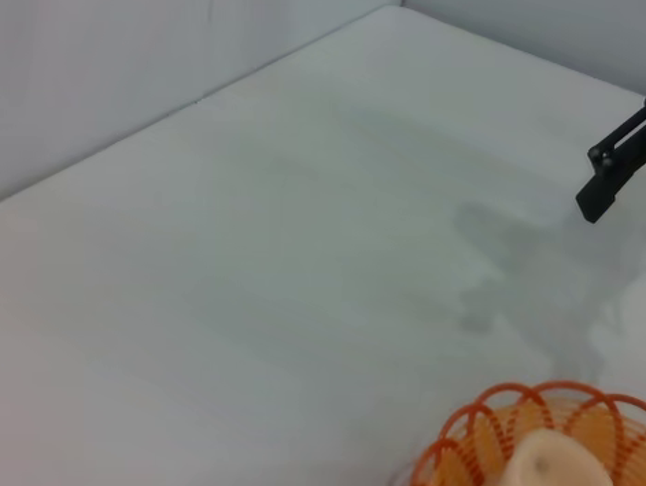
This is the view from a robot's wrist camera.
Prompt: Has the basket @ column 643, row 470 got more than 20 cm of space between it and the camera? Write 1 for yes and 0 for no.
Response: 1

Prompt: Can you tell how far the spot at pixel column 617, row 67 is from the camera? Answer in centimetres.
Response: 88.0 cm.

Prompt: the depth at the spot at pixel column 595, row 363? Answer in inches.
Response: 19.5 in.

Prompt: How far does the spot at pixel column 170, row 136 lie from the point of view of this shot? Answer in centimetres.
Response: 61.9 cm.

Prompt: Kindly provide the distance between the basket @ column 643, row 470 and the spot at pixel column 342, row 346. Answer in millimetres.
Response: 165 mm.

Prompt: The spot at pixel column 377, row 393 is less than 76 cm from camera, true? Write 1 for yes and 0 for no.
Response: 1

